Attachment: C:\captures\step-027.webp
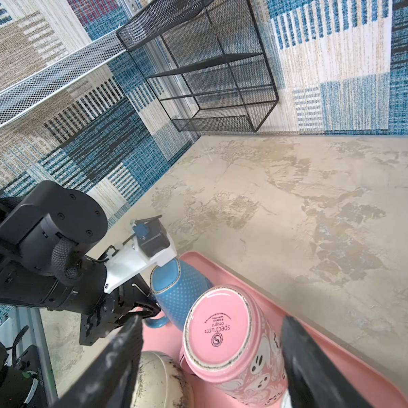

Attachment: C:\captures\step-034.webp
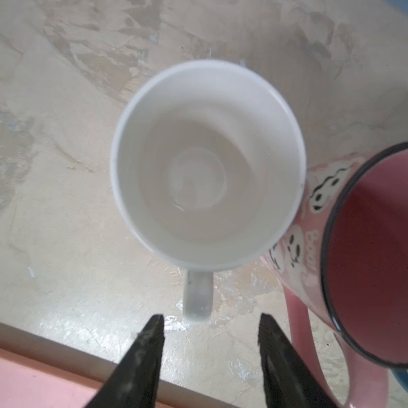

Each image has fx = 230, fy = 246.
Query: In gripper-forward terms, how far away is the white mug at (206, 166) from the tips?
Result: 12.1cm
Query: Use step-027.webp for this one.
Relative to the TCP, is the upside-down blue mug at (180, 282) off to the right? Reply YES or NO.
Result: NO
